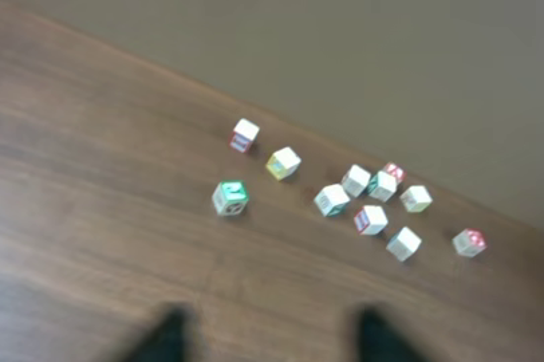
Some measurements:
> How much do the fingers need to go left or right to get in line with the green-faced cube at (229, 195) in cm? A rough figure will do. Spell it out.
six centimetres to the left
> With 90 centimetres more along my pointing direction, would I still be short of the green-faced cube at (229, 195)?
no
